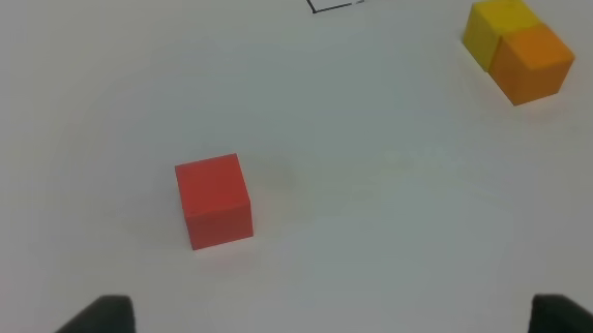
If only the right half of the picture were kept, would the yellow block near 504,14 be cropped out?

No.

If the red block near 212,184 were in the middle of the frame, which direction, left or right, would the camera turn to put the yellow block near 504,14 there instead?

Right.

Which of the red block near 212,184 or the yellow block near 504,14 would a wiper moving downward from the image's top border reach sooner?

The yellow block.

Which half of the photo, left or right, would you crop off to keep the orange block near 532,61?

Left.

Suppose the red block near 212,184 and the orange block near 532,61 swapped positions. From the camera's view, which side of the red block near 212,184 would the orange block near 532,61 sit on, right or left?

Left.

